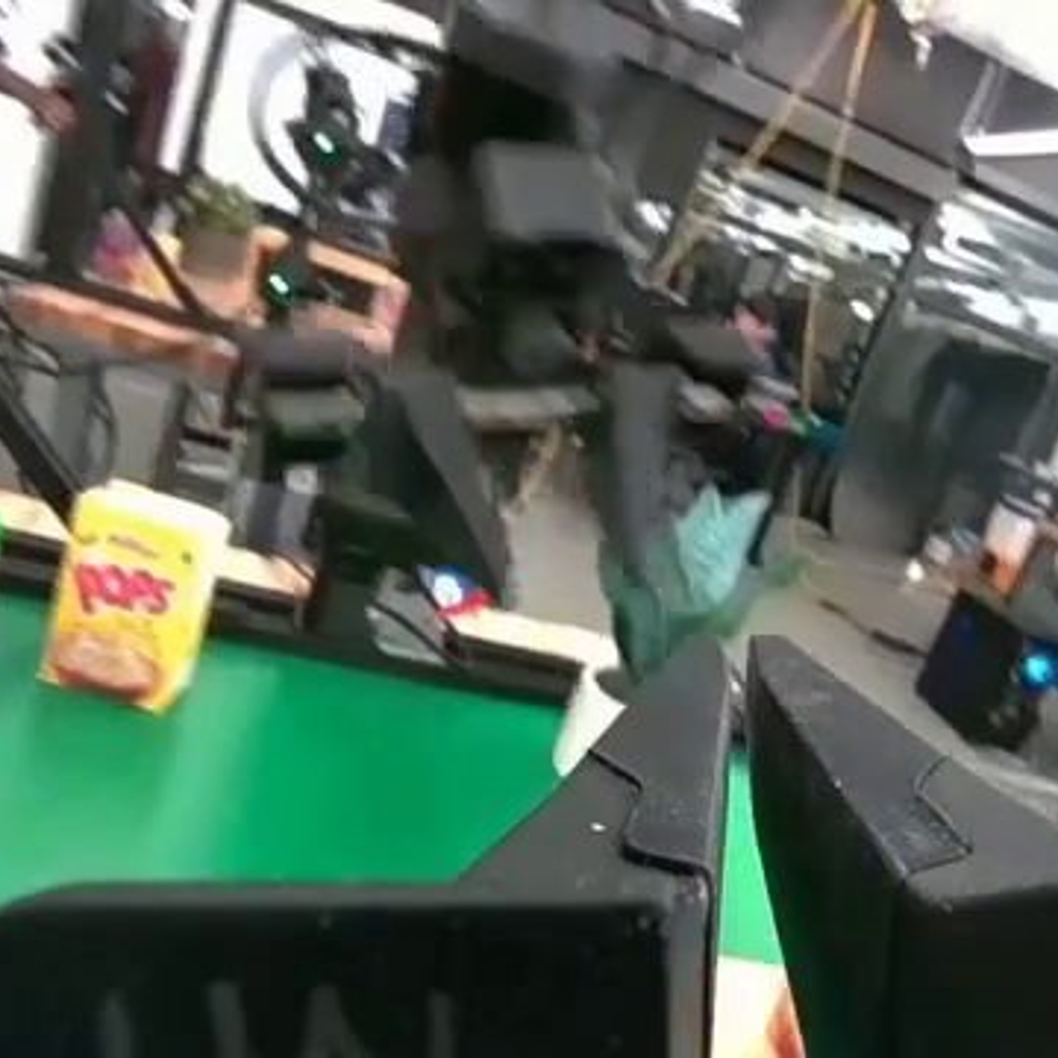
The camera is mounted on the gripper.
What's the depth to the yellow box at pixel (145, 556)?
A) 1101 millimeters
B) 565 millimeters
B
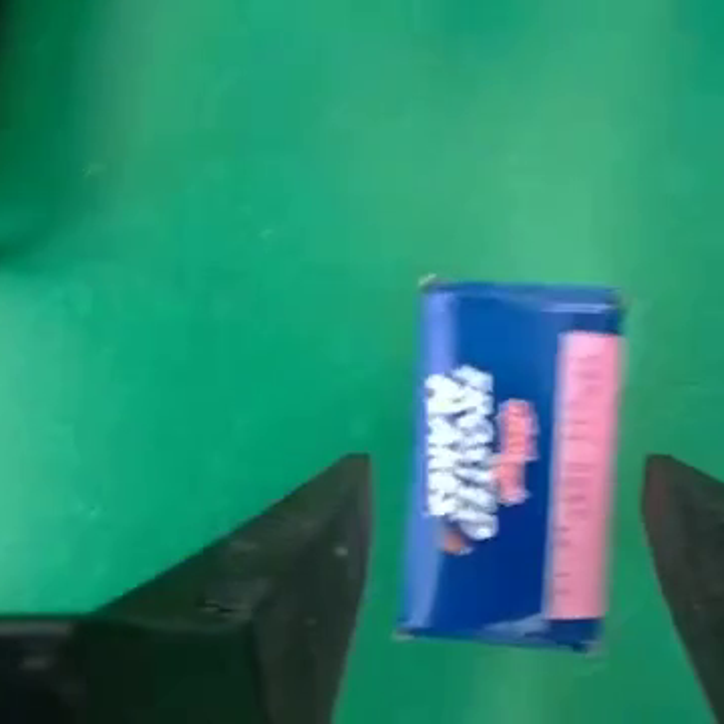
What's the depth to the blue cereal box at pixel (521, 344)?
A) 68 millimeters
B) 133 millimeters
B
